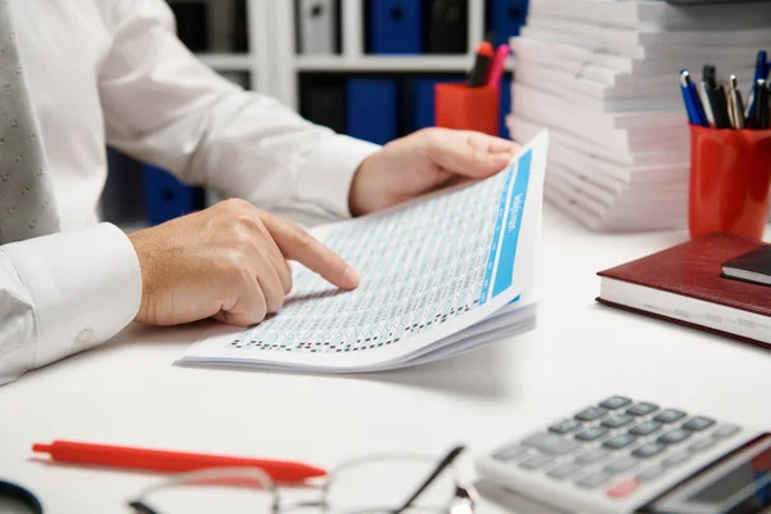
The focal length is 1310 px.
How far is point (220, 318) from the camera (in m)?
0.853
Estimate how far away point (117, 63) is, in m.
1.223
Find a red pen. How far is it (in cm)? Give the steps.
Pixel: (168, 459)
Edge pixels: (32, 449), (325, 472)
Size in pixels = sqrt((325 - 32)^2 + (472 - 449)^2) = 294 px
Real size ≈ 15.4 cm
Depth = focal length * real size / size in pixels = 1310 * 15.4 / 294 = 68.6 cm
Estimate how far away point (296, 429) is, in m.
0.715
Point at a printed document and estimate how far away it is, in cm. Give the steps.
Pixel: (406, 282)
Edge pixels: (183, 364), (540, 217)
Size in pixels = sqrt((540 - 183)^2 + (364 - 217)^2) = 386 px
Real size ≈ 24.6 cm
Depth = focal length * real size / size in pixels = 1310 * 24.6 / 386 = 83.5 cm
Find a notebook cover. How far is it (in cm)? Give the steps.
Pixel: (685, 323)
Edge pixels: (598, 300), (770, 346)
Size in pixels = sqrt((770 - 598)^2 + (346 - 300)^2) = 178 px
Real size ≈ 11.2 cm
Depth = focal length * real size / size in pixels = 1310 * 11.2 / 178 = 82.4 cm
